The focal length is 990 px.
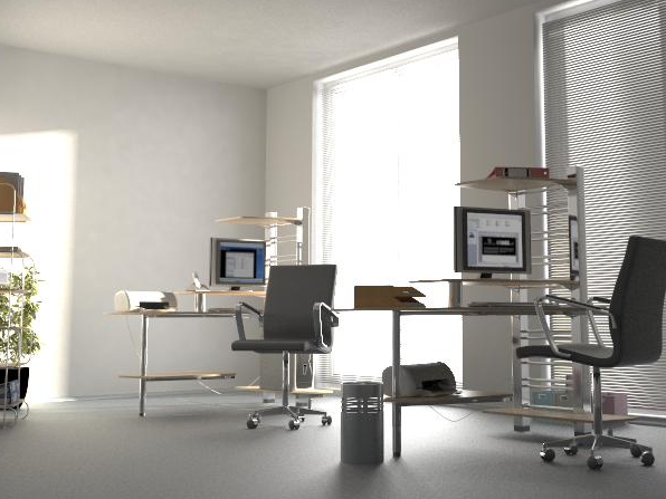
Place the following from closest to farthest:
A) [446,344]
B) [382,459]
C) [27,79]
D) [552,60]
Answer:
[382,459], [552,60], [446,344], [27,79]

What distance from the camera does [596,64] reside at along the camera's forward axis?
676cm

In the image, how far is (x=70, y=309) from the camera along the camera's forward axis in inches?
344

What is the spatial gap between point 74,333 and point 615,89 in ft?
16.4

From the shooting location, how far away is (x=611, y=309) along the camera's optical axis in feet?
14.7

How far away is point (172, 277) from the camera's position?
9.33 metres

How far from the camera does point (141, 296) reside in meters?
7.40

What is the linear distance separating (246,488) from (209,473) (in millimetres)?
443

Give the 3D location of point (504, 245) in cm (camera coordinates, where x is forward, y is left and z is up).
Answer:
(568, -99, 3)

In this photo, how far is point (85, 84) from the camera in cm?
890

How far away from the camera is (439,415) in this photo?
699cm

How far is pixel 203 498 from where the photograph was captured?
3880mm

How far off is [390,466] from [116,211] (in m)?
5.08

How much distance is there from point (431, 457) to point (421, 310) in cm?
72

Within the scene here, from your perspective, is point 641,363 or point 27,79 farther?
point 27,79

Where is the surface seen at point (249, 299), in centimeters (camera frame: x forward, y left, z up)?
(981, 81, -49)

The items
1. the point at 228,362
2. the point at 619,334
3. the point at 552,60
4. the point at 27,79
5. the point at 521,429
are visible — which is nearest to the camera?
the point at 619,334

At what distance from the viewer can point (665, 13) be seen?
20.7 ft

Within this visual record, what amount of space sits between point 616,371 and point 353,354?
2.84 metres

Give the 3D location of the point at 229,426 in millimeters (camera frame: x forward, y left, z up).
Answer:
(6418, 649, -1121)

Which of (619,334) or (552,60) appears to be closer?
(619,334)

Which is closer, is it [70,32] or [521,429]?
[521,429]

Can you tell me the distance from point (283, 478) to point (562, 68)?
3.98 metres
